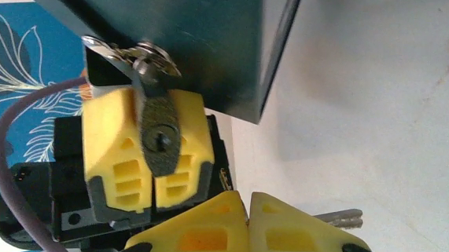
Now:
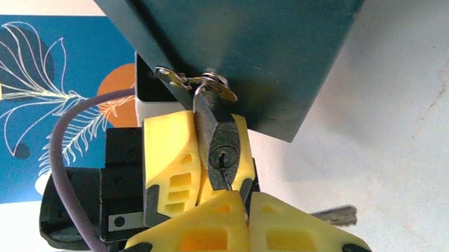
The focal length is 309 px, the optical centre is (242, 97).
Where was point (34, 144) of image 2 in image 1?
[16, 141]
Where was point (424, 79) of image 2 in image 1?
[427, 52]
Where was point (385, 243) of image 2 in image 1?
[385, 240]
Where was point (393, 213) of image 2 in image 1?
[393, 207]
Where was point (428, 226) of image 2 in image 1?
[436, 226]
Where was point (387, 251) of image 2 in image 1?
[387, 249]
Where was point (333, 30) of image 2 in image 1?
moved
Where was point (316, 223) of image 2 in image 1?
on the gripper
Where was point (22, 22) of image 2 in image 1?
out of view
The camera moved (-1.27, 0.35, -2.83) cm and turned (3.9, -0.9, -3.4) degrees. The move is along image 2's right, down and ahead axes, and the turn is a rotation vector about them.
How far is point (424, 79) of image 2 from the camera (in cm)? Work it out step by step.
Same point in image 1: (427, 52)
Lens distortion: small
Without the rotation = (427, 52) rotated by (-3.9, 0.9, 3.4) degrees = (434, 84)
Parallax in x = 434 - 424 = 10 px
Pixels from centre = 434 - 242 = 192 px
Depth = (focal length * move right - pixels from centre * move ahead) / parallax = (309 * (-1.27) - 192 * (-2.83)) / 10 = (-392.43 - (-543.36)) / 10 = 150.93 / 10 = 15.1 cm
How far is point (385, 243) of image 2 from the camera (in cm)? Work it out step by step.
Same point in image 1: (385, 240)
Lens distortion: small
Without the rotation = (385, 240) rotated by (-3.9, 0.9, 3.4) degrees = (386, 276)
Parallax in y = 276 - 243 = 33 px
Pixels from centre = 276 - 97 = 179 px
Depth = (focal length * move down - pixels from centre * move ahead) / parallax = (309 * 0.35 - 179 * (-2.83)) / 33 = (108.15 - (-506.57)) / 33 = 614.72 / 33 = 18.6 cm
